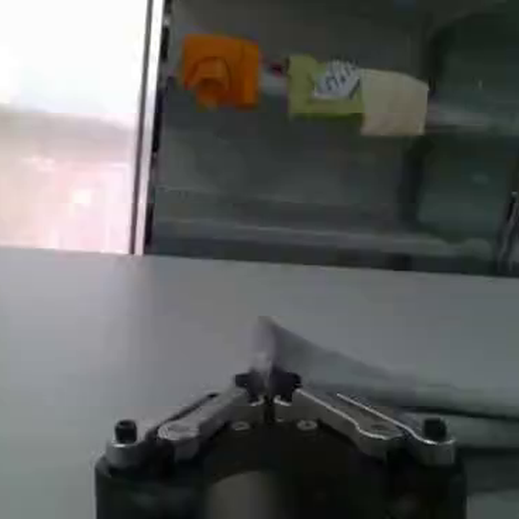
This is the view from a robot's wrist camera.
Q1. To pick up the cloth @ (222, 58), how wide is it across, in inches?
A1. About 7.0 in, judging by the image.

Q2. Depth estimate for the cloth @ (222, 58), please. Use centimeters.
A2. Depth: 103.0 cm.

